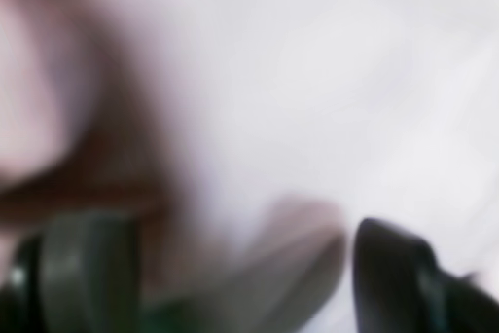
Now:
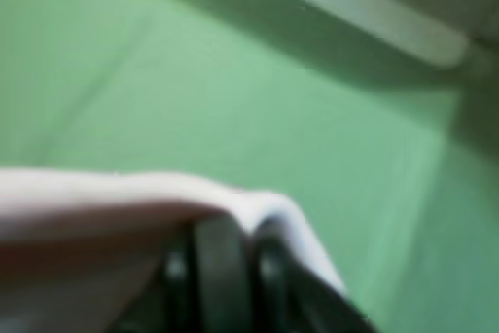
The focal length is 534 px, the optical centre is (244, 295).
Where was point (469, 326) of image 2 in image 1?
out of view
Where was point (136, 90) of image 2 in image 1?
out of view
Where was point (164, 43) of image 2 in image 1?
out of view
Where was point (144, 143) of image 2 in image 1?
out of view
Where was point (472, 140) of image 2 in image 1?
out of view
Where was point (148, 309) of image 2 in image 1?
on the gripper
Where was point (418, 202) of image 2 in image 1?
out of view
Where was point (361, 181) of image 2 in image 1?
out of view
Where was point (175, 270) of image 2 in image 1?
on the gripper
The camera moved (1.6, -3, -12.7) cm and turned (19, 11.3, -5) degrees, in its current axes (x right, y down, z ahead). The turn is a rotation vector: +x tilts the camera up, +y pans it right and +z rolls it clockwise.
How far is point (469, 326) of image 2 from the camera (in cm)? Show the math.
Same point in image 1: out of view, so can't triangulate
Depth ≈ 39.0 cm
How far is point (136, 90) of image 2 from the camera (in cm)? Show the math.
Same point in image 1: out of view, so can't triangulate
Depth ≈ 38.9 cm
